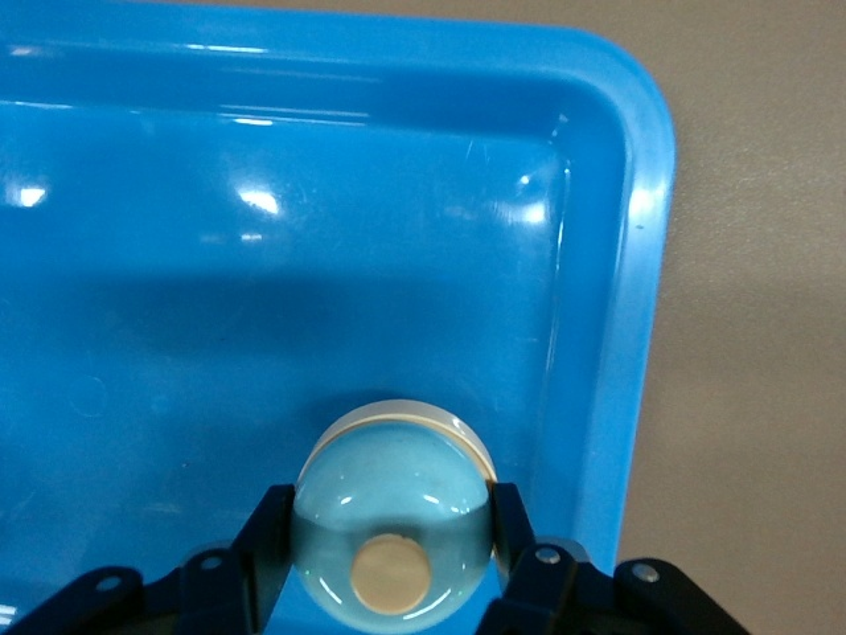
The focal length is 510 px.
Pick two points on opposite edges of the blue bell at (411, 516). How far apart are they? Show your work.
True span ≈ 5.2 cm
Endpoints: (294, 511), (491, 521)
Span in pixels = √((491 − 294)² + (521 − 511)²) = 197 px
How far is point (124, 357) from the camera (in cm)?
19.3
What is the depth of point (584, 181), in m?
0.163
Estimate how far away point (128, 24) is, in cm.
14.8
